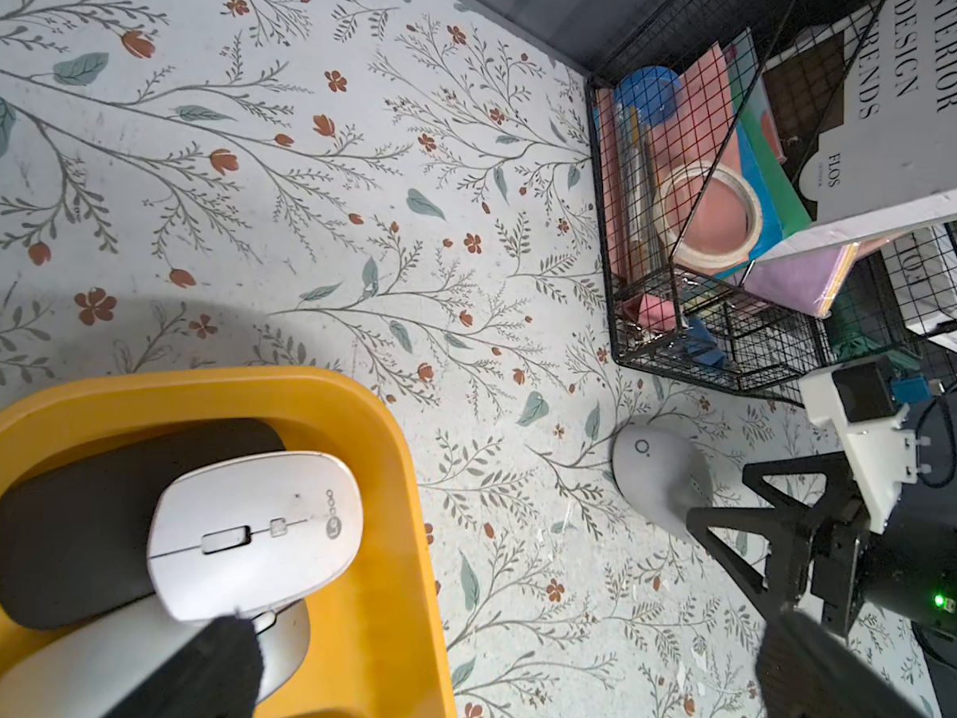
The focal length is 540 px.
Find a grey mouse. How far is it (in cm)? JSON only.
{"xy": [657, 471], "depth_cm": 40.6}
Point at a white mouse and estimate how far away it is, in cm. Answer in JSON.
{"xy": [254, 533], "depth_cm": 21.1}
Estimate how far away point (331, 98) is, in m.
0.369
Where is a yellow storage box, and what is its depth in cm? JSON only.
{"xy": [400, 605], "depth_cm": 24.7}
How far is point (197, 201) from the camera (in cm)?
29.4
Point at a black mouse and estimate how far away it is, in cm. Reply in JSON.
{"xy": [69, 521], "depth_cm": 20.8}
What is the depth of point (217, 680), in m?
0.083
